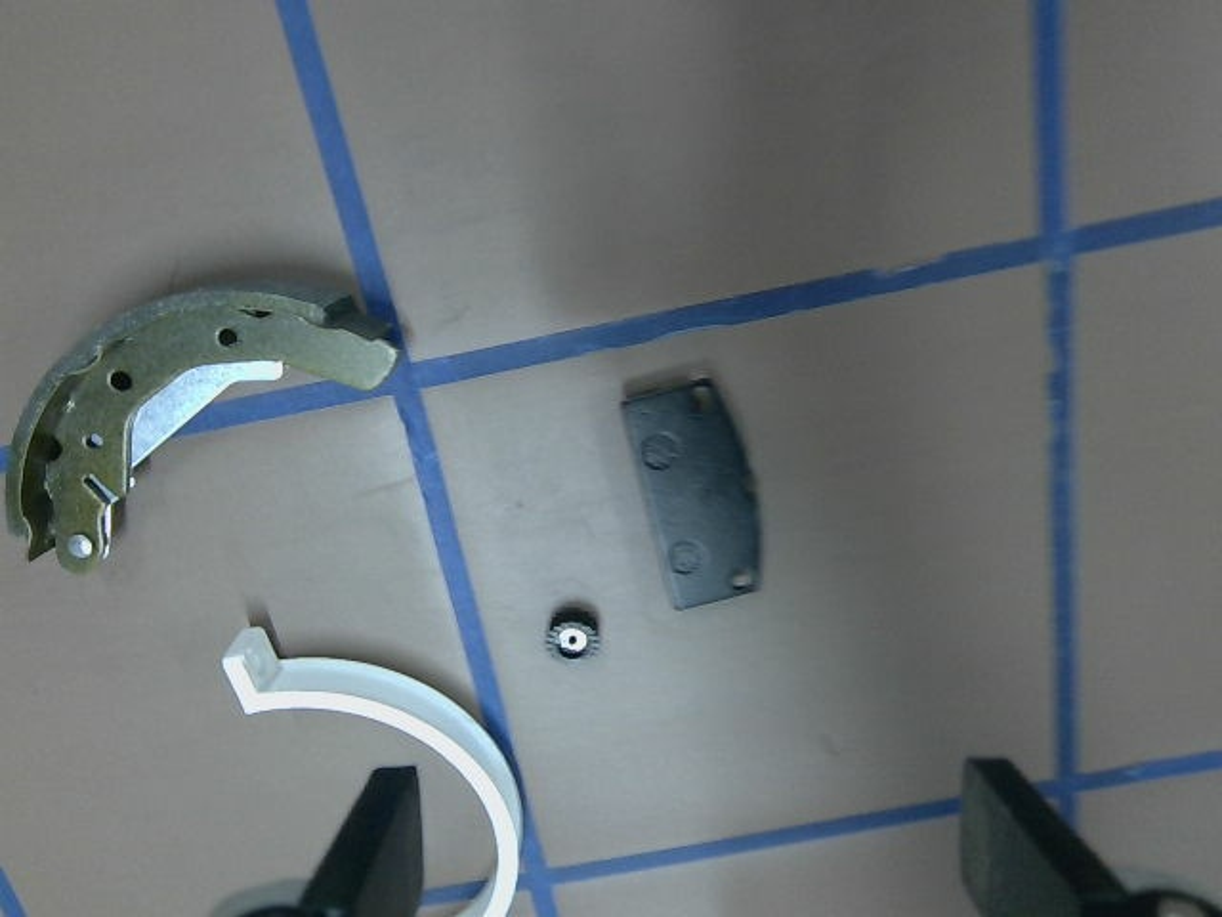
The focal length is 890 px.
Give the depth of the small black toothed bearing gear at (x=575, y=639) relative to the camera. [centimetres] Just the number. 35.9
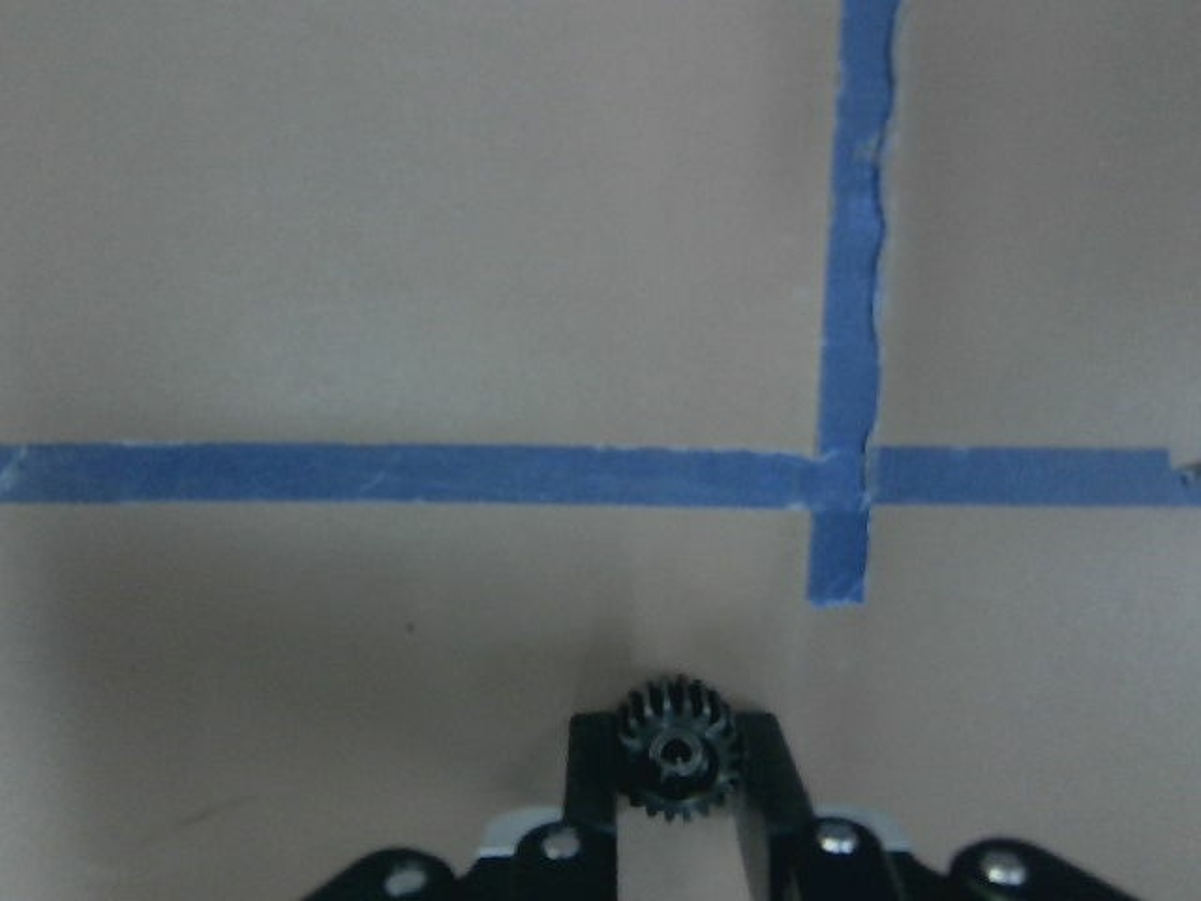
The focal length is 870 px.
Give the depth of the small black toothed bearing gear at (x=682, y=742) relative to the camera. [centimetres] Just the number. 14.3
